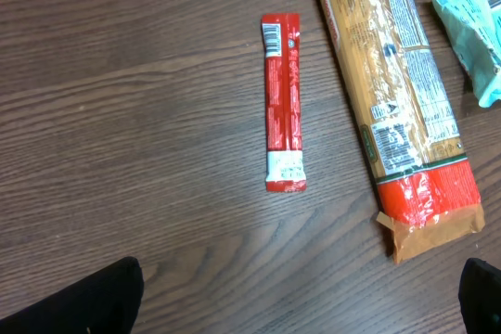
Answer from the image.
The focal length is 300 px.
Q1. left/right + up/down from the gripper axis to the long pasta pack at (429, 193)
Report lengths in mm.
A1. 108 millimeters to the right and 54 millimeters down.

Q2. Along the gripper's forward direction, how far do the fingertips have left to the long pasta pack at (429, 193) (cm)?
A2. About 14.1 centimeters.

